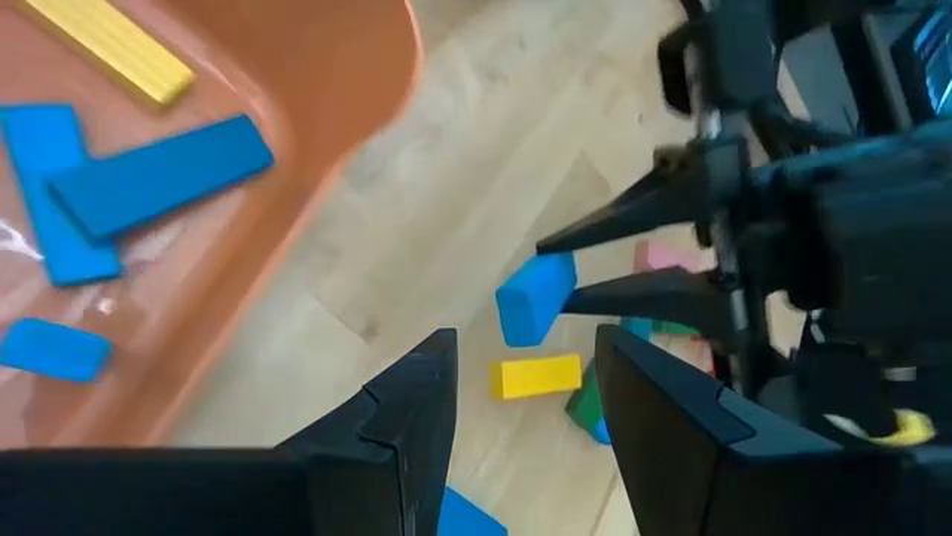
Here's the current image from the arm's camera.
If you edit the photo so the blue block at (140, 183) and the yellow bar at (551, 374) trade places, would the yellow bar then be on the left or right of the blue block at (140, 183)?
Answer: left
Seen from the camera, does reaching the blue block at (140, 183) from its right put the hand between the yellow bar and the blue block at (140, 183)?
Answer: yes
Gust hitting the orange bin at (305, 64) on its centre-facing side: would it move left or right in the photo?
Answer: left
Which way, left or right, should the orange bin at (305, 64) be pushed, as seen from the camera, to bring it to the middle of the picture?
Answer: right
